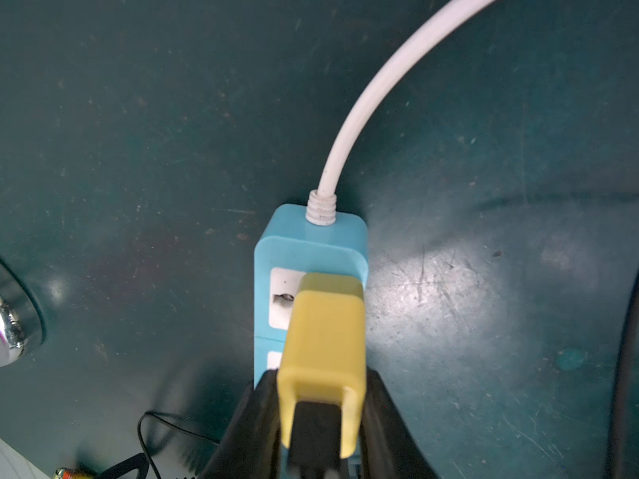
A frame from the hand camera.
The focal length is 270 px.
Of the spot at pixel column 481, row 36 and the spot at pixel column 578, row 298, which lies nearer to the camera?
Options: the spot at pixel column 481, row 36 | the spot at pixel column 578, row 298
the spot at pixel column 481, row 36

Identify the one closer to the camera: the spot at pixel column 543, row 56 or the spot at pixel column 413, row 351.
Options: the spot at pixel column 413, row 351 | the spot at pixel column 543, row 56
the spot at pixel column 543, row 56

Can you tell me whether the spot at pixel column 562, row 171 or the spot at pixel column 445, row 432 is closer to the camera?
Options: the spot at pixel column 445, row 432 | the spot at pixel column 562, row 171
the spot at pixel column 562, row 171

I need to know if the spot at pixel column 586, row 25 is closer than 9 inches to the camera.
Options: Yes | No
Yes

